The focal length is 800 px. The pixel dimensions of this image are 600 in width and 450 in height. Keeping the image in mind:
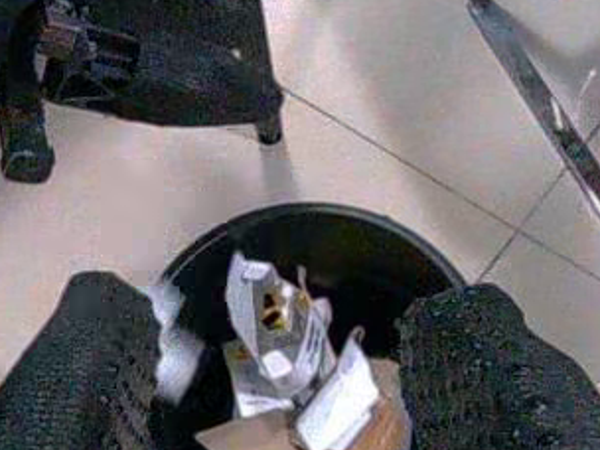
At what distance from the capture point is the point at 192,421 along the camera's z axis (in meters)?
0.59

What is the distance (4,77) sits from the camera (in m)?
0.19

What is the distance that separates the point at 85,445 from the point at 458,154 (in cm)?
83.0

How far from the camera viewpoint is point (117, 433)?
2.86 inches

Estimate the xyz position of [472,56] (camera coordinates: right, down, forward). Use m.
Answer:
(0.189, -0.187, 0.920)

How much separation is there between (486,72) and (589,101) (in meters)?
0.11

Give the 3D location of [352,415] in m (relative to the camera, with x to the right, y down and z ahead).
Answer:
(0.035, 0.132, 0.558)

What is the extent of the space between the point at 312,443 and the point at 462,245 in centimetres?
33.4

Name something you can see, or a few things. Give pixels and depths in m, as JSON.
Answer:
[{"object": "bin", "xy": [188, 265], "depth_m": 0.562}]

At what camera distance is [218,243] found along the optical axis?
57.4cm

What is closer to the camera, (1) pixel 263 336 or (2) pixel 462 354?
(2) pixel 462 354

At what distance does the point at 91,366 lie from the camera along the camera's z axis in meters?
0.07

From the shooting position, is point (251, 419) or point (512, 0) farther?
point (512, 0)

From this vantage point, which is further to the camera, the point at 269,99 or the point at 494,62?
the point at 494,62

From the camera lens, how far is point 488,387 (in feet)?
0.26

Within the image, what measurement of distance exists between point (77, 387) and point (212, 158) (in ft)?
2.67

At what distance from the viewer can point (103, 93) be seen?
19.9 centimetres

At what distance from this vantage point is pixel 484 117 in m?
0.89
